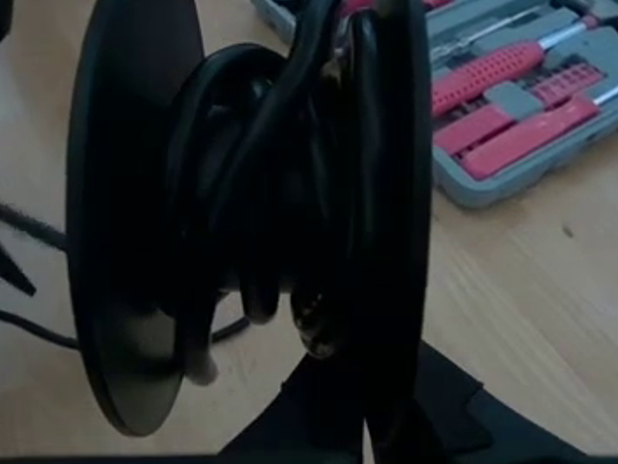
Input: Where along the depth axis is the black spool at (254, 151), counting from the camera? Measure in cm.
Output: 8.9 cm.
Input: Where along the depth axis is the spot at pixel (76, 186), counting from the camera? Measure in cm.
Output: 7.7 cm.
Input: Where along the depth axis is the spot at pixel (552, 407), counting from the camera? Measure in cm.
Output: 24.2 cm.
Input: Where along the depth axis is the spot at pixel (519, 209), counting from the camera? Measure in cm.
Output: 30.5 cm.
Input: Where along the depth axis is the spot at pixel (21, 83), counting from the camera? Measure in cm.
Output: 38.2 cm.
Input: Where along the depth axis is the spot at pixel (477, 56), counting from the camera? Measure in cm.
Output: 35.7 cm.
